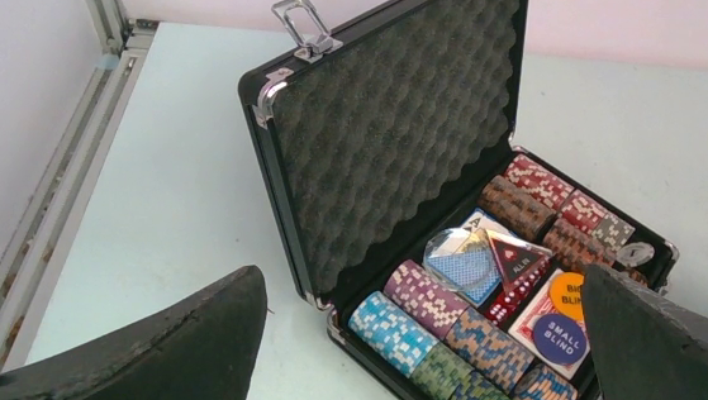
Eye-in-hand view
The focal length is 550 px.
1. Report the depth value at point x=447, y=1. Report lengths in meters.
0.405m
2. Which one is closer up, point x=384, y=396 or point x=494, y=193?
Point x=384, y=396
3. From point x=129, y=379, how far is point x=494, y=193? Report lengths in meters.
0.479m
